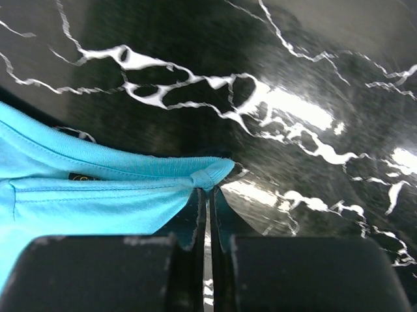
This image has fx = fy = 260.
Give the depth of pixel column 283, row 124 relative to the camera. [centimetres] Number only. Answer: 14
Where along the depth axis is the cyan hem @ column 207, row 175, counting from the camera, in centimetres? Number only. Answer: 15
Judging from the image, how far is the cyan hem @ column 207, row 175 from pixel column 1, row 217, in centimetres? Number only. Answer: 14
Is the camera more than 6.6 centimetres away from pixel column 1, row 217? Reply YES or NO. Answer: YES
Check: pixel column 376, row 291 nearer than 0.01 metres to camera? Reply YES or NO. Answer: NO
